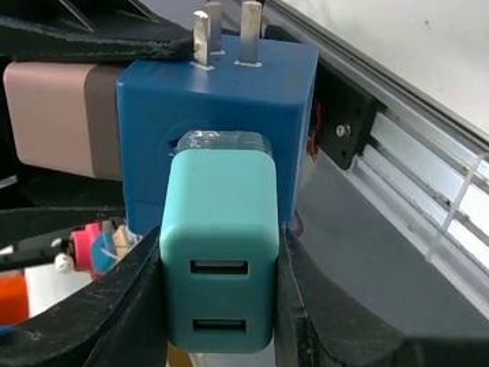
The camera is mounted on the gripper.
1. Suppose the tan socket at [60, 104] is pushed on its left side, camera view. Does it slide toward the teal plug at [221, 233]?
yes
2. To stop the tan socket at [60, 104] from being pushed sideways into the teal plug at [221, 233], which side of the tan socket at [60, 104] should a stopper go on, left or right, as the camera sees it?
right
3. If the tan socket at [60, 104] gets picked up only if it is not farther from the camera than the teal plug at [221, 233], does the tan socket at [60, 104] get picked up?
no
